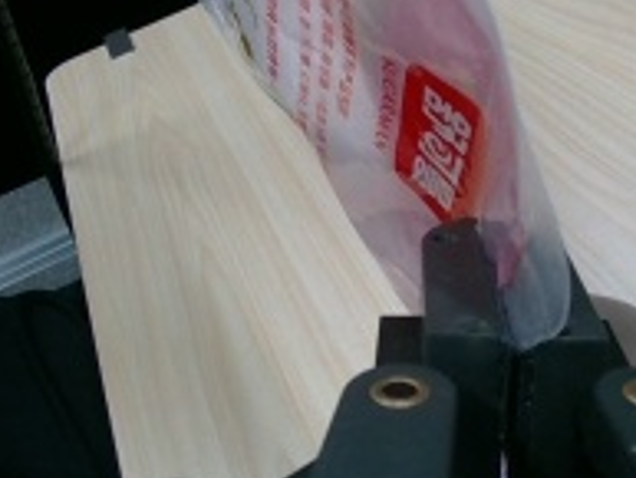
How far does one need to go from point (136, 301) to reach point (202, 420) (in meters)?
0.094

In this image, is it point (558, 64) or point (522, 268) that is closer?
point (522, 268)

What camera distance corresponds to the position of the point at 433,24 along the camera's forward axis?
0.093 metres

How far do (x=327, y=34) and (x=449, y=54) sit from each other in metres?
0.035

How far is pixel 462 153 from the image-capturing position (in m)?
0.102

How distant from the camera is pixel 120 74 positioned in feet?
1.940

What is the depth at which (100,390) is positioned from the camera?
46.5 cm

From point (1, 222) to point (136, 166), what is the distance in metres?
1.209

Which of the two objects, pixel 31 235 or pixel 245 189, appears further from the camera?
pixel 31 235

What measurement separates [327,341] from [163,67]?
326 mm

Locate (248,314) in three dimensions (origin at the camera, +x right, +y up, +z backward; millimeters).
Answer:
(-33, -38, -366)

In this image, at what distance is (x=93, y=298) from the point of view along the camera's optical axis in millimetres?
411

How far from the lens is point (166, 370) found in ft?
1.175

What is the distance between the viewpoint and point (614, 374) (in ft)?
0.238

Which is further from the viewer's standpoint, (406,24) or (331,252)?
(331,252)

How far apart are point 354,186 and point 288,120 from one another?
0.335 metres

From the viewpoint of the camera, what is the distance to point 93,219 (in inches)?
18.27

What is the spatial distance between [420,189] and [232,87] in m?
0.423

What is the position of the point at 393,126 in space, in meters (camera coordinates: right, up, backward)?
(0.013, 0.019, -0.118)

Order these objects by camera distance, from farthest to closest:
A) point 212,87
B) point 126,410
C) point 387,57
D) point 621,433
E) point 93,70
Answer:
point 93,70 → point 212,87 → point 126,410 → point 387,57 → point 621,433

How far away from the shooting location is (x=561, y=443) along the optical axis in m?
0.078

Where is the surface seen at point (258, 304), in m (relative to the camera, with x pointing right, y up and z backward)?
(-0.028, -0.033, -0.368)

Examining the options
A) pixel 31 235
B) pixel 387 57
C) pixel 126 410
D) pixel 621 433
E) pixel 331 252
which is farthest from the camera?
pixel 31 235
